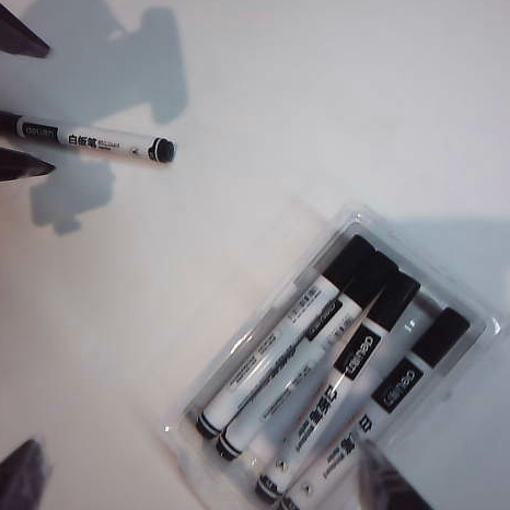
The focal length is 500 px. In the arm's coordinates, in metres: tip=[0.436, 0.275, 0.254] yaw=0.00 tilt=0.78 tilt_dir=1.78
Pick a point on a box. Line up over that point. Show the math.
Box: at (416, 311)
Where the gripper would land: (299, 383)
Offset right in the image ≈ 0.064 m
Offset up in the image ≈ 0.040 m
Image right, in the arm's axes = (cos(yaw), sin(yaw)) = (cos(0.00), sin(0.00)) = (1.000, 0.000)
Image up, in the arm's axes = (-sin(yaw), cos(yaw)) = (0.000, 1.000)
Move = offset right · image right + offset up · image up = 0.064 · (1.000, 0.000) + 0.040 · (0.000, 1.000) = (0.064, 0.040) m
Goal = tip + move = (0.436, 0.275) + (0.064, 0.040) = (0.500, 0.315) m
Length of the move = √(0.064² + 0.040²) = 0.075 m
Lined up before the move (within 0.02 m)? 0.075 ≥ 0.02, so no
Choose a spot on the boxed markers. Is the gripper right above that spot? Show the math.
Boxed markers: at (310, 357)
Where the gripper would land: (299, 383)
Offset right in the image ≈ 0.006 m
Offset up in the image ≈ 0.014 m
Image right, in the arm's axes = (cos(yaw), sin(yaw)) = (cos(0.00), sin(0.00)) = (1.000, 0.000)
Image up, in the arm's axes = (-sin(yaw), cos(yaw)) = (0.000, 1.000)
Move = offset right · image right + offset up · image up = 0.006 · (1.000, 0.000) + 0.014 · (0.000, 1.000) = (0.006, 0.014) m
Goal = tip + move = (0.436, 0.275) + (0.006, 0.014) = (0.442, 0.289) m
Length of the move = √(0.006² + 0.014²) = 0.015 m
Lined up (within 0.02 m)? 0.015 < 0.02, so yes
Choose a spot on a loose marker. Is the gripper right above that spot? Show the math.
Loose marker: at (76, 139)
Where the gripper would land: (299, 383)
Offset right in the image ≈ -0.150 m
Offset up in the image ≈ 0.152 m
Image right, in the arm's axes = (cos(yaw), sin(yaw)) = (cos(0.00), sin(0.00)) = (1.000, 0.000)
Image up, in the arm's axes = (-sin(yaw), cos(yaw)) = (0.000, 1.000)
Move = offset right · image right + offset up · image up = -0.150 · (1.000, 0.000) + 0.152 · (0.000, 1.000) = (-0.150, 0.152) m
Goal = tip + move = (0.436, 0.275) + (-0.150, 0.152) = (0.286, 0.427) m
Length of the move = √((-0.150)² + 0.152²) = 0.214 m
Lined up (within 0.02 m)? 0.214 ≥ 0.02, so no
